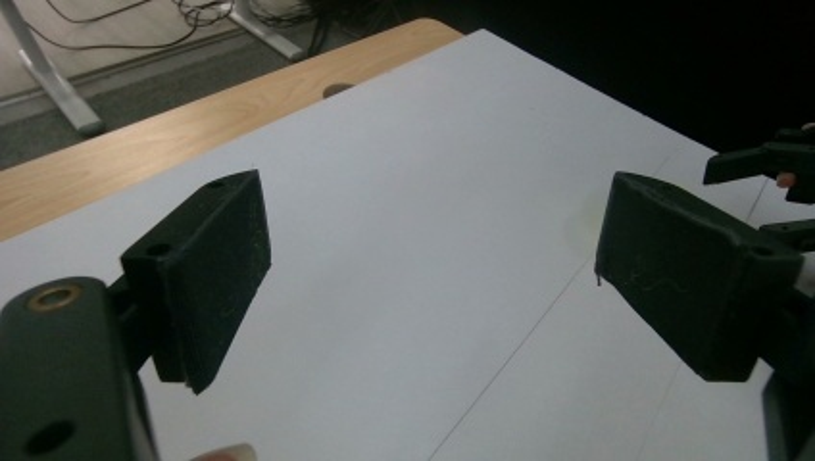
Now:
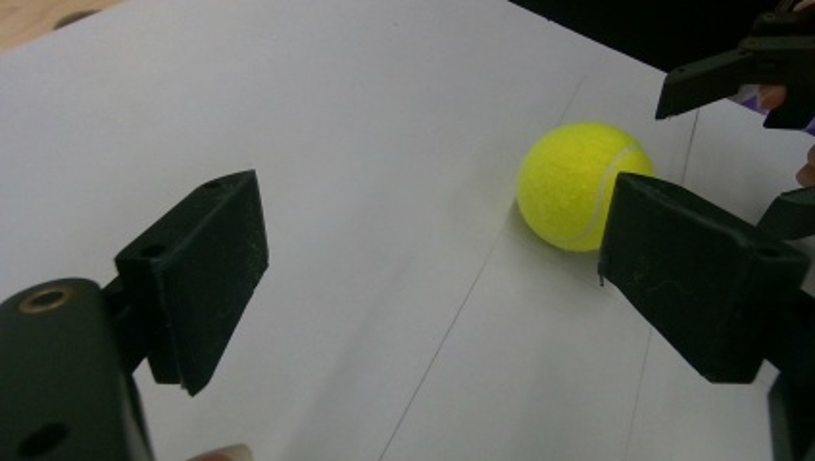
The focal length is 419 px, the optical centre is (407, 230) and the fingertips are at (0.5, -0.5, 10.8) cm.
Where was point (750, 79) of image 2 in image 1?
[771, 167]
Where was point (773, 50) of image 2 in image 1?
[782, 151]
